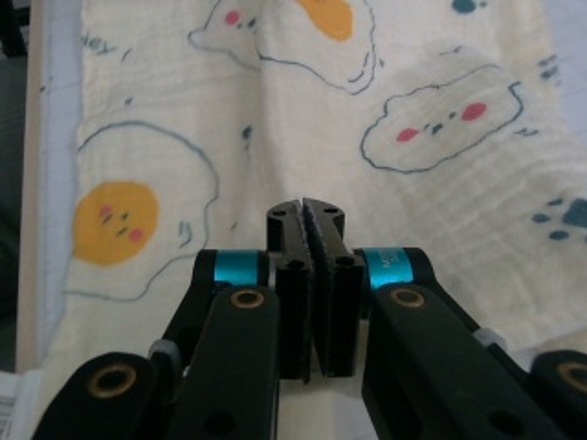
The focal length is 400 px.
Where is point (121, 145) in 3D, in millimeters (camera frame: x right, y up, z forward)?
(-74, 32, 165)

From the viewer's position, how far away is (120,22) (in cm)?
20.7

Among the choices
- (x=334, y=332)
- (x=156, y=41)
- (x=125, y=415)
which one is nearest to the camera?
(x=125, y=415)

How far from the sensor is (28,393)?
11.7cm

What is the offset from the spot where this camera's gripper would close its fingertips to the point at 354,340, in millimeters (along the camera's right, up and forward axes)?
(13, -18, -29)

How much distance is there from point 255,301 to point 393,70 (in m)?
0.152

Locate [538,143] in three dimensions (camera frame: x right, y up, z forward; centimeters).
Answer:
(8.9, 2.8, 15.2)

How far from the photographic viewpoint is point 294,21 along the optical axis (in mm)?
181

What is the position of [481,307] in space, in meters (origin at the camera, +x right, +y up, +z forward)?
(0.054, -0.025, 0.121)

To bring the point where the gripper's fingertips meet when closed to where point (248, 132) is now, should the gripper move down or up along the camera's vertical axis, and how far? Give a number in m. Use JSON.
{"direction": "up", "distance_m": 0.043}

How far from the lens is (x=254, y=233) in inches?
5.26

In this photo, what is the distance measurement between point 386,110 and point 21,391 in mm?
170

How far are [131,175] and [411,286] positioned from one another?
0.124 meters

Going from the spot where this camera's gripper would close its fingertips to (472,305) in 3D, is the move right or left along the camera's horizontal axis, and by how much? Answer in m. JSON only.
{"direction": "right", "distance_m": 0.052}

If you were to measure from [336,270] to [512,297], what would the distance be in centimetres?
7.6

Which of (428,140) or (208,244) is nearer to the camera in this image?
(208,244)

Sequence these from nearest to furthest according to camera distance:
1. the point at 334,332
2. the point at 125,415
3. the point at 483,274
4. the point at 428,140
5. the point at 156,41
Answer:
the point at 125,415, the point at 334,332, the point at 483,274, the point at 428,140, the point at 156,41

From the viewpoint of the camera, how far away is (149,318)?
0.129m

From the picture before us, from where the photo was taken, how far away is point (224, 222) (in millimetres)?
147

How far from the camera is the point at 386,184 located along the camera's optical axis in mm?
156

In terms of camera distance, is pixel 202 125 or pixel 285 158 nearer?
pixel 285 158

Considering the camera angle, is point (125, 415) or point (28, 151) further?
point (28, 151)

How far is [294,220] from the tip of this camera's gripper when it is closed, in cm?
1.5

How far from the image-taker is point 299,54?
176 mm

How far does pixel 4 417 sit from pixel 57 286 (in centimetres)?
4.2

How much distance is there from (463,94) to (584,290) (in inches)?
3.43

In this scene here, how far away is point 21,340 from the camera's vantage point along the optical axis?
125 mm
